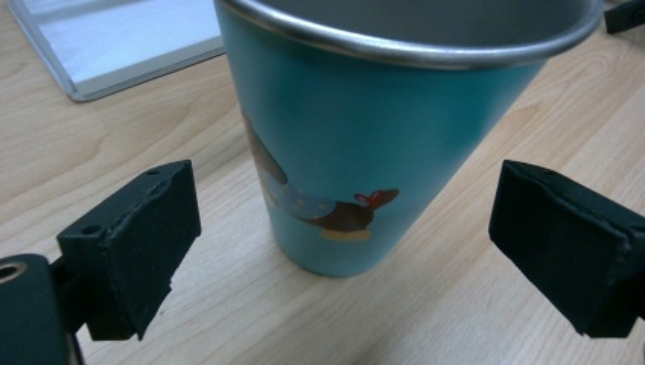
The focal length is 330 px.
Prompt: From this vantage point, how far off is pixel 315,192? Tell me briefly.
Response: Seen from the camera, pixel 315,192 lies at a depth of 8.8 cm.

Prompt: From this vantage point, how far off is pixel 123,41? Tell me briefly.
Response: Seen from the camera, pixel 123,41 lies at a depth of 21.4 cm.

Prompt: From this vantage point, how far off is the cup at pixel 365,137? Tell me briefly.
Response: Seen from the camera, the cup at pixel 365,137 lies at a depth of 6.8 cm.

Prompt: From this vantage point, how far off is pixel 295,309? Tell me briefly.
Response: Seen from the camera, pixel 295,309 lies at a depth of 13.4 cm.

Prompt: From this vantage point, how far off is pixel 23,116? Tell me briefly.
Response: Seen from the camera, pixel 23,116 lies at a depth of 18.4 cm.

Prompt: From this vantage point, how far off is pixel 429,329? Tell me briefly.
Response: Seen from the camera, pixel 429,329 lies at a depth of 13.4 cm.

